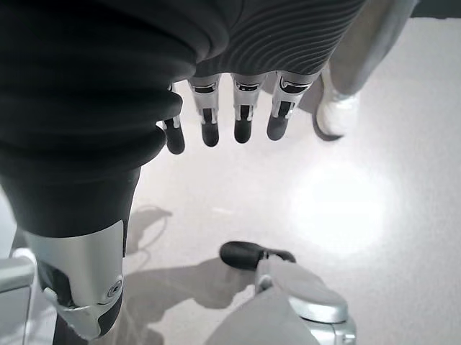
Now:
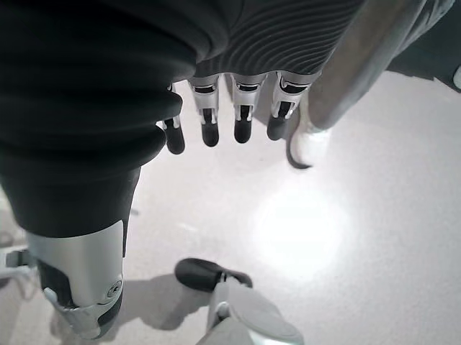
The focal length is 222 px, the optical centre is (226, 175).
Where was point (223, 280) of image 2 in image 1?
[265, 258]
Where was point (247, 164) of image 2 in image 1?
[274, 145]
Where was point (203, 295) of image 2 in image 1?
[249, 274]
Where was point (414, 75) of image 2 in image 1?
[448, 17]
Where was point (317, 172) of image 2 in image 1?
[350, 141]
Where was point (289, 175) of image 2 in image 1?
[320, 148]
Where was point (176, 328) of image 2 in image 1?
[227, 306]
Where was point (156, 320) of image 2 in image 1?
[208, 300]
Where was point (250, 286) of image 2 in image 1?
[293, 262]
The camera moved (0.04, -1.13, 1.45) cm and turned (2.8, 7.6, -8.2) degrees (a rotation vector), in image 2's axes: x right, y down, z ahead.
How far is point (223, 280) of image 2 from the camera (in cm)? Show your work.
In image 1: (265, 258)
Lens distortion: small
Without the rotation = (265, 258) rotated by (-2.8, -7.6, 8.2) degrees = (223, 272)
Disparity in y = 272 - 280 = -8 px, too small to triangulate
Depth by eye ~ 53.7 cm
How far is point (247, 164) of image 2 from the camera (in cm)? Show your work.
In image 1: (274, 145)
Lens distortion: small
Without the rotation = (274, 145) rotated by (-2.8, -7.6, 8.2) degrees = (247, 161)
Disparity in y = 161 - 164 = -3 px, too small to triangulate
Depth by eye ~ 66.1 cm
